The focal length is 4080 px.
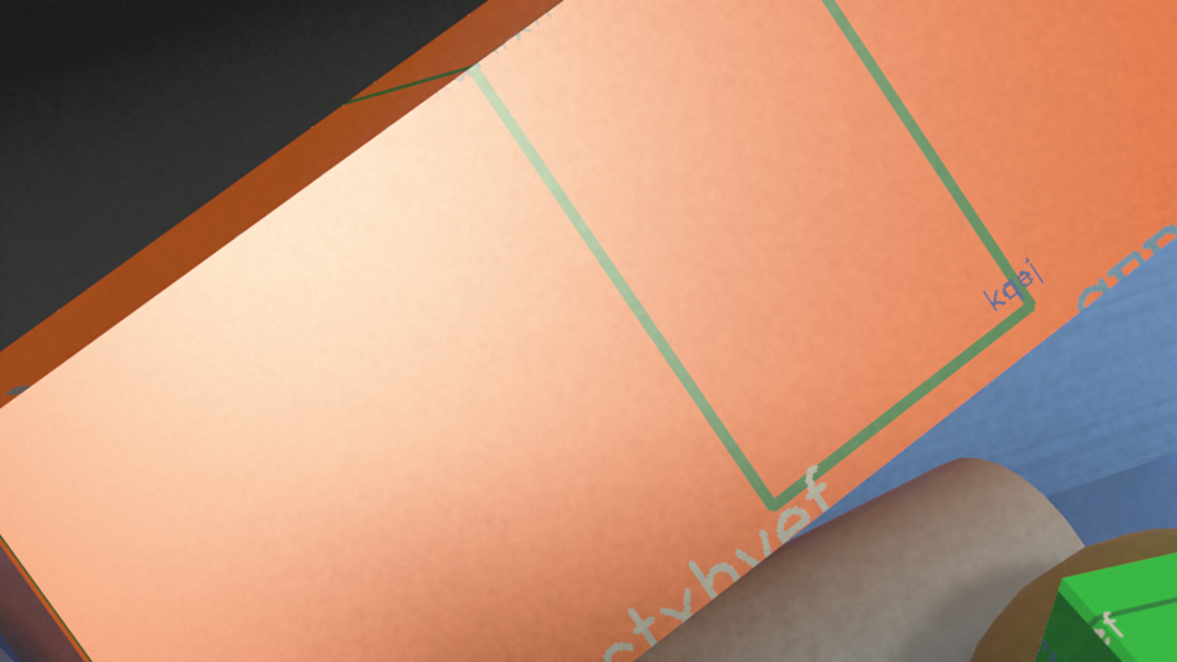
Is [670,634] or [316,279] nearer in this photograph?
[316,279]

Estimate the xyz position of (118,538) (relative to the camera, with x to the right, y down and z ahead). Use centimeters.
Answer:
(-6.4, 2.8, 55.0)

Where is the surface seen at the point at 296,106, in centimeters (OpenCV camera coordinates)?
(-7.1, -5.4, 98.6)

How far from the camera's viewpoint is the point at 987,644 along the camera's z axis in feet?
1.883

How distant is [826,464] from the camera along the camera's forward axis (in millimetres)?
581

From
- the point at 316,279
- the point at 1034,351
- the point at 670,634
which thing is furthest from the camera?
the point at 1034,351

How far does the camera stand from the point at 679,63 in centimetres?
57.5

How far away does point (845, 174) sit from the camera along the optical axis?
583 millimetres

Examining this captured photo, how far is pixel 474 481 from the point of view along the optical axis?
1.855 feet

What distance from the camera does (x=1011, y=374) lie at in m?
0.750

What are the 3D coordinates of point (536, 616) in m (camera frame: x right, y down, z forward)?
(-0.007, 0.040, 0.568)

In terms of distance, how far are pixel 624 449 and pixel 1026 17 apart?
8.8 cm

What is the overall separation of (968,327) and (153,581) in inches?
4.89

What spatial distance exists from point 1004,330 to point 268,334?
10.9 centimetres

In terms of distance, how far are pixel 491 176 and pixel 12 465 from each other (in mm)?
78

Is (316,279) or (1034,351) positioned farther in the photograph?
(1034,351)

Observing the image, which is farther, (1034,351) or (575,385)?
(1034,351)

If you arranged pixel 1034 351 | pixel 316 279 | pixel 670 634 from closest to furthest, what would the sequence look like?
1. pixel 316 279
2. pixel 670 634
3. pixel 1034 351

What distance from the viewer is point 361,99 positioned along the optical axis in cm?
62.4

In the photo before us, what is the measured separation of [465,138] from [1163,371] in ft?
0.791

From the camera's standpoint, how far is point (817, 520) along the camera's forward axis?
0.738 m

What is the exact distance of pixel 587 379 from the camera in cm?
57.1

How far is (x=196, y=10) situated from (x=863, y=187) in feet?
1.624
